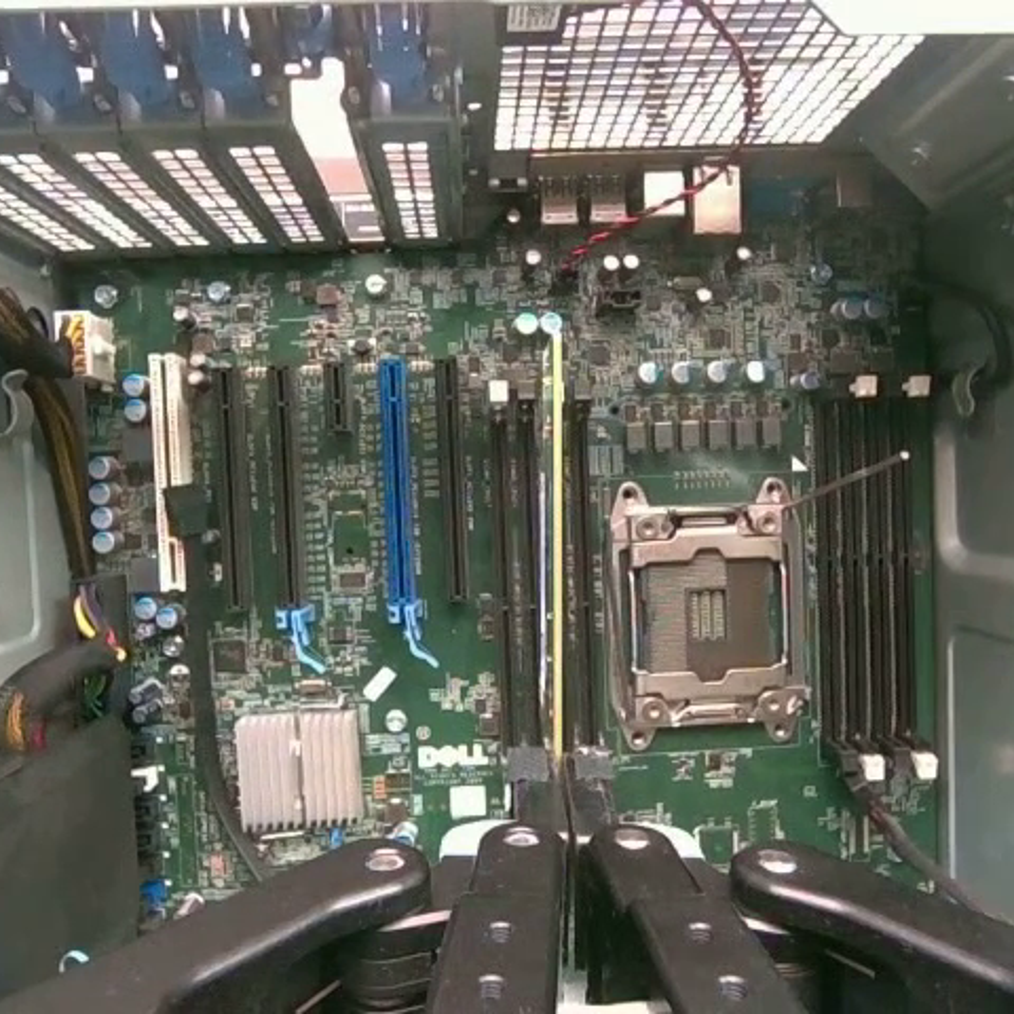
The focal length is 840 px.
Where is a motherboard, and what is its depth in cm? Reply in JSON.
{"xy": [484, 463], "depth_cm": 31.8}
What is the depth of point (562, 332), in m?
0.318
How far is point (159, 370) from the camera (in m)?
0.298
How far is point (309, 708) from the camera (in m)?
0.318
